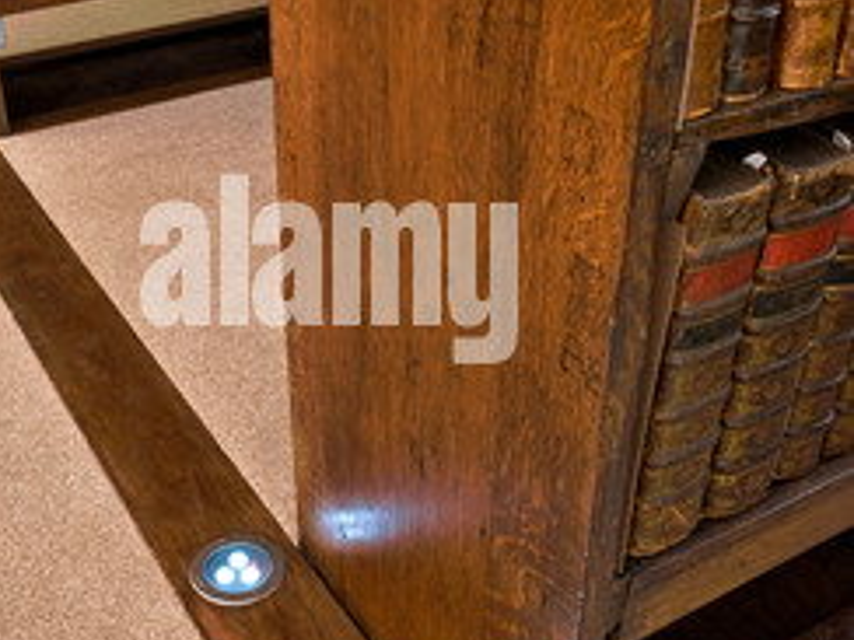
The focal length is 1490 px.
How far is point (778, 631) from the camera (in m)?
1.683
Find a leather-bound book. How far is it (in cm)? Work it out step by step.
Pixel: (701, 347)
Endpoints: (656, 554), (740, 162)
Apparent size = sqrt((740 - 656)**2 + (554 - 162)**2) = 401 px
True size ~ 33.7 cm
Depth = focal length * true size / apparent size = 1490 * 33.7 / 401 = 125.2 cm
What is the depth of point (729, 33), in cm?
114.0
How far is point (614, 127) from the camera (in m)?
1.125
